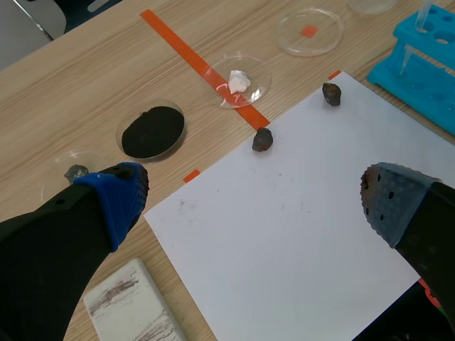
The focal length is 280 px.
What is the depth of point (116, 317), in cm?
24.7
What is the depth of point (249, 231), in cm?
27.7
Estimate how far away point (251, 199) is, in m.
0.29
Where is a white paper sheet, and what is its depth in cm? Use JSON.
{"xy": [272, 246], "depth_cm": 26.7}
